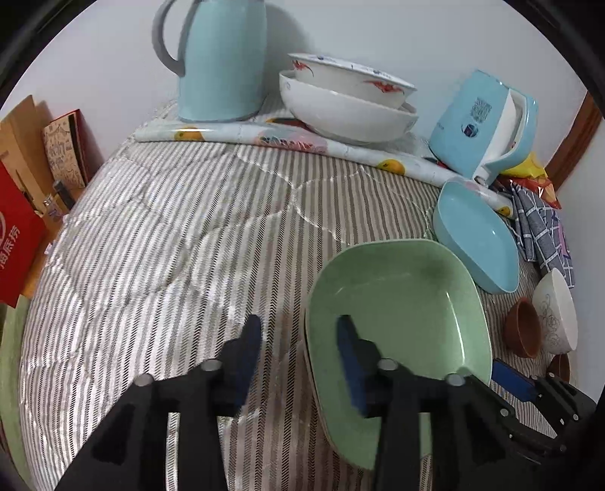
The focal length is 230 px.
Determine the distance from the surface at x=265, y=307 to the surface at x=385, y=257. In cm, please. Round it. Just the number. 9
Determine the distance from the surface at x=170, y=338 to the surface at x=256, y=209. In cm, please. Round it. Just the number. 13
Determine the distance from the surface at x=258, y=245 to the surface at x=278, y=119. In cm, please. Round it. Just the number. 22
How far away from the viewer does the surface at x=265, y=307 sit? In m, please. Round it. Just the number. 0.15
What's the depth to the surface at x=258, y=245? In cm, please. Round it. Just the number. 18
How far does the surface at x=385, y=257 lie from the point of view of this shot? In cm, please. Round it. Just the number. 15
